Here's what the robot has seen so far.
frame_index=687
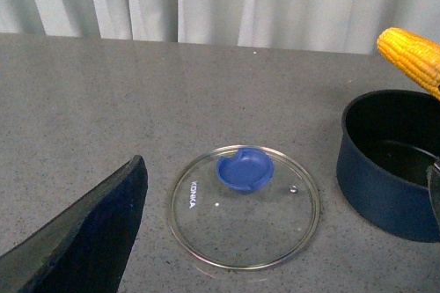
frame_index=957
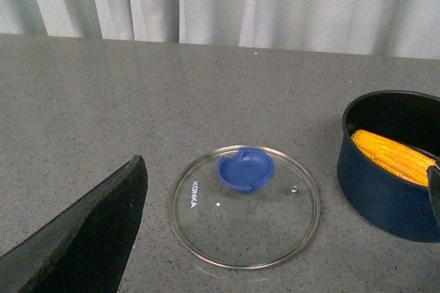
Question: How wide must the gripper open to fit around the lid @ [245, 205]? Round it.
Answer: 17 cm

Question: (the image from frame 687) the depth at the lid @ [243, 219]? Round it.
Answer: 37 cm

